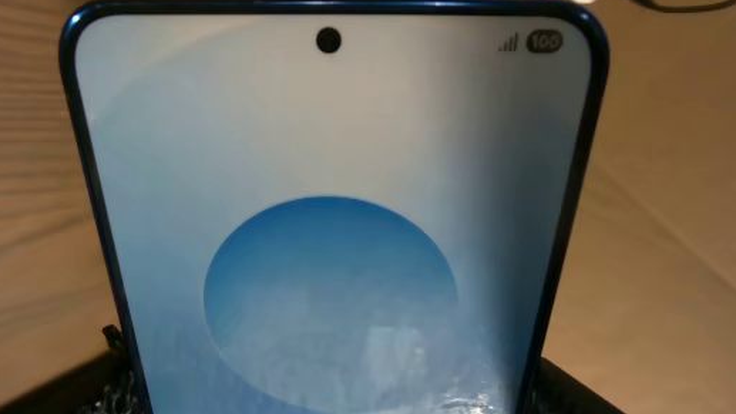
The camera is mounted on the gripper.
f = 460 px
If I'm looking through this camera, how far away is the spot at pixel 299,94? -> 0.064 metres
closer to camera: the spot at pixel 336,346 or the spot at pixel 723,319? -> the spot at pixel 336,346
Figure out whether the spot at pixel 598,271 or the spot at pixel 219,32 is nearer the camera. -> the spot at pixel 219,32
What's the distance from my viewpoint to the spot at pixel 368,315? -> 0.078 metres
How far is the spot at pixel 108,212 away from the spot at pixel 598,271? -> 0.886 metres
